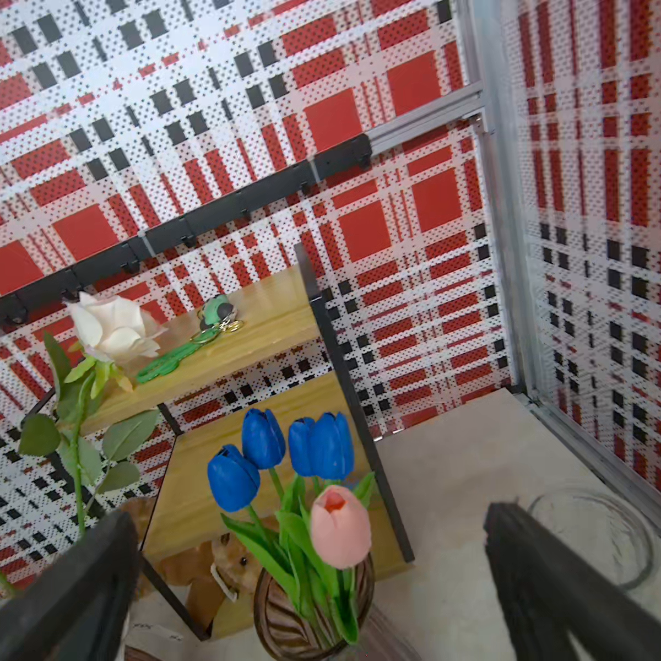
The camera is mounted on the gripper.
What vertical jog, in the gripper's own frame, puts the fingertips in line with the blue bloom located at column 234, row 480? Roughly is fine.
13 cm down.
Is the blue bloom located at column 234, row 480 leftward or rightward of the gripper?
Left.
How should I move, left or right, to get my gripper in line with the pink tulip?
Right.
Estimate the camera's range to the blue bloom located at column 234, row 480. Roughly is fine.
Roughly 27 cm.
